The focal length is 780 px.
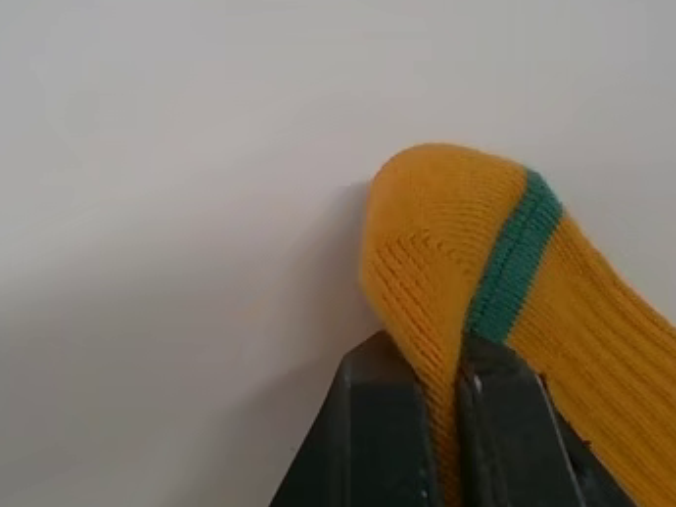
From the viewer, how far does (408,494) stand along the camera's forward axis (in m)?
0.062

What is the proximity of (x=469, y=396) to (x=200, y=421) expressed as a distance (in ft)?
0.135

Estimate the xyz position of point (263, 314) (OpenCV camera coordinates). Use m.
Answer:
(-0.011, 0.009, 0.110)

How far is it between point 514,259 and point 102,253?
58 millimetres

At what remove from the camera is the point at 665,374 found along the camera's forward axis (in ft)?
0.355

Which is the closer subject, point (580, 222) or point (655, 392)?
point (655, 392)

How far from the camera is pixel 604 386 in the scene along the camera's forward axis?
107mm

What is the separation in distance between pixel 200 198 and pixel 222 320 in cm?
2.1

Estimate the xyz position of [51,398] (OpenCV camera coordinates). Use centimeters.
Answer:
(-3.6, 1.8, 9.8)

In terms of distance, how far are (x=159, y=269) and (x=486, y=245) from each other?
0.151 ft

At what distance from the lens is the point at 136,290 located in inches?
4.25

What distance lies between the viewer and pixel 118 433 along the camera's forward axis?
0.097m

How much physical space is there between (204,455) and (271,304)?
0.077 feet

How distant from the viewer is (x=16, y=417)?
95mm

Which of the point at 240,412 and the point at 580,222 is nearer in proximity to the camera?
the point at 240,412

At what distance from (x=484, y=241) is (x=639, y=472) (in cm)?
3.9

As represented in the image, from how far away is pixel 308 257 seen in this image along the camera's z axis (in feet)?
0.381

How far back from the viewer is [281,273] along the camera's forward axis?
0.373 feet

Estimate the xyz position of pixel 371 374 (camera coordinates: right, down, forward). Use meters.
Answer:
(0.003, 0.012, 0.075)

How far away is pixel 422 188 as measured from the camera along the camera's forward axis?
0.107 metres
